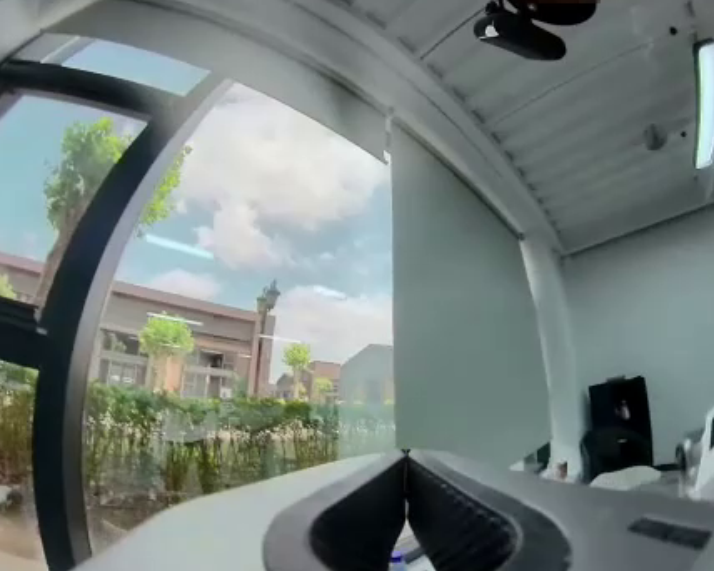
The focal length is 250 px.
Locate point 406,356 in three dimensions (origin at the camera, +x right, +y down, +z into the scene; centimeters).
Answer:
(16.3, 23.8, 80.9)

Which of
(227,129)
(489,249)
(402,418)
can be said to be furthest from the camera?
(489,249)

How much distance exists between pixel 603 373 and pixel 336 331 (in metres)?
2.809

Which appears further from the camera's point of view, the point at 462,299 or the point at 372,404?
the point at 462,299

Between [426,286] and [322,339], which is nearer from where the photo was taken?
[322,339]

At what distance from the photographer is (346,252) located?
912mm

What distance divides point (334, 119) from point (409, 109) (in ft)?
1.871

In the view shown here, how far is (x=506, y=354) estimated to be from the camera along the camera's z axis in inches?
50.06

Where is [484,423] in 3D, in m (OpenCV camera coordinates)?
(0.573, 0.625, 0.940)

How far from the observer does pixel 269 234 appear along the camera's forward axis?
2.562 feet

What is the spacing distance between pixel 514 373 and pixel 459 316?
635 millimetres

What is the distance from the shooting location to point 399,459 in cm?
8.8

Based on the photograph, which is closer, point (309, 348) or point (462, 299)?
point (309, 348)

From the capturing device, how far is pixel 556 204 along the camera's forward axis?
2.097 meters

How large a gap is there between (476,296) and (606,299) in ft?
7.062

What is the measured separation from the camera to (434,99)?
136.6 centimetres

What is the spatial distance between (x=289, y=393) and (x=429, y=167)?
142.5 cm

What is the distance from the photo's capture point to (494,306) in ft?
4.455

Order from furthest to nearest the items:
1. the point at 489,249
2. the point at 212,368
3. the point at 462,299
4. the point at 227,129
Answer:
the point at 489,249 → the point at 462,299 → the point at 227,129 → the point at 212,368

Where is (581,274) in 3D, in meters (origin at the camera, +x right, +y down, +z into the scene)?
(2.576, -0.224, 2.258)

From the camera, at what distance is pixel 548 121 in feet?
4.693

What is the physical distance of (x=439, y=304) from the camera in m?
1.027

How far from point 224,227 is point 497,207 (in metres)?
2.020
